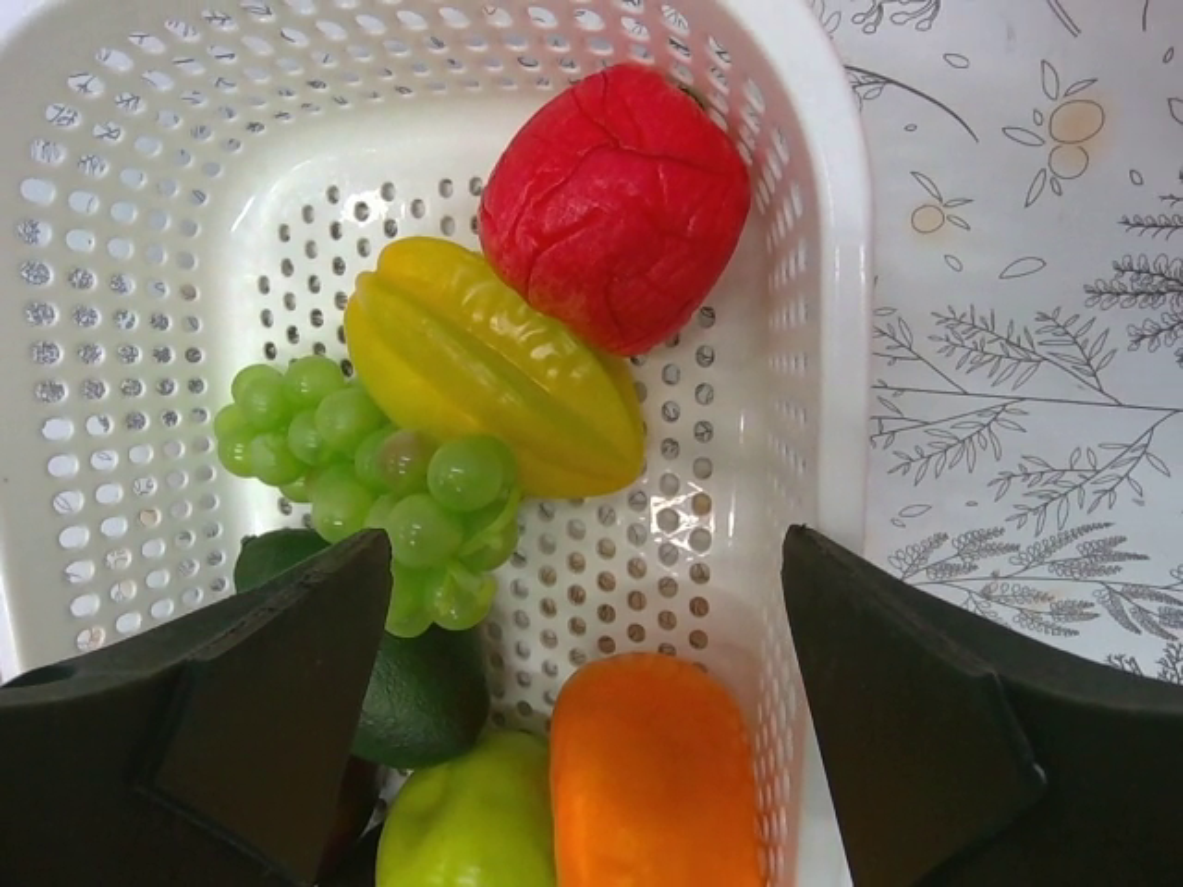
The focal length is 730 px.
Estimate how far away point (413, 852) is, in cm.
22.1
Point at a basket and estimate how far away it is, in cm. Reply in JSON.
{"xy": [832, 370], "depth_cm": 13.7}
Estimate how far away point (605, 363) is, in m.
0.205
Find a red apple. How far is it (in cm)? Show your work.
Location: (614, 206)
Edges: (542, 311), (694, 98)
Size in the image = √((694 − 542)² + (311 − 98)²) = 262 px
Actual size ≈ 6.0 cm
Depth = focal length × actual size ÷ size in the image = 730 × 6.0 ÷ 262 = 16.7 cm
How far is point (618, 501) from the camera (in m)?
0.241
